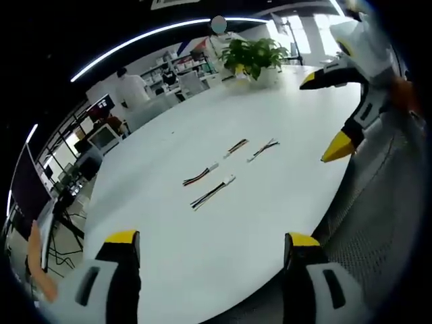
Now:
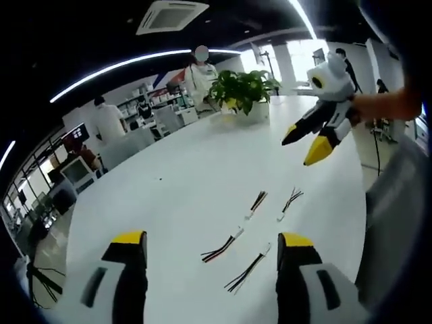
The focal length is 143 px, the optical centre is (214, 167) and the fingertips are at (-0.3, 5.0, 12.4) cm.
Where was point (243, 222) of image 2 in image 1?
[221, 160]
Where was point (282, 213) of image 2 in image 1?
[253, 156]
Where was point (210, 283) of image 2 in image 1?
[182, 201]
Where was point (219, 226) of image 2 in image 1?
[201, 160]
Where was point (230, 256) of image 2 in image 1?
[202, 182]
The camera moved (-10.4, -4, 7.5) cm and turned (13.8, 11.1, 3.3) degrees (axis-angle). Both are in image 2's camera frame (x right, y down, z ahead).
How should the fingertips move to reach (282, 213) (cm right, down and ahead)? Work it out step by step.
Match in image 1: (253, 156)
Lens distortion: too large to triangulate
Depth ≈ 24.0 cm
Right of the camera ≈ 13.0 cm
Down from the camera ≈ 8.8 cm
Offset = (right, down, depth) − fingertips = (13.0, 8.8, 24.0) − (-0.3, 5.0, 12.4) = (13.3, 3.8, 11.6) cm
Between the fingers? no
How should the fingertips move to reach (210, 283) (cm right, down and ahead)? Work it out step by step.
Match in image 1: (182, 201)
Lens distortion: large, but it has little effect on this depth
With the camera's turn undone = (182, 201) rotated by (-13.8, -11.1, -3.3) degrees = (150, 248)
Parallax in x = 150 − 210 = -60 px
Pixels from centre = 150 − 214 = -64 px
Depth = (focal length × move right − pixels from centre × move ahead) / parallax = (143 × (-10.4) − (-64) × 7.5) / (-60) = (-1487.2 − (-480)) / (-60) = -1007.2 / (-60) = 16.8 cm
Right of the camera ≈ -0.7 cm
Down from the camera ≈ 18.2 cm
Offset = (right, down, depth) − fingertips = (-0.7, 18.2, 16.8) − (-0.3, 5.0, 12.4) = (-0.4, 13.2, 4.4) cm
Between the fingers? no
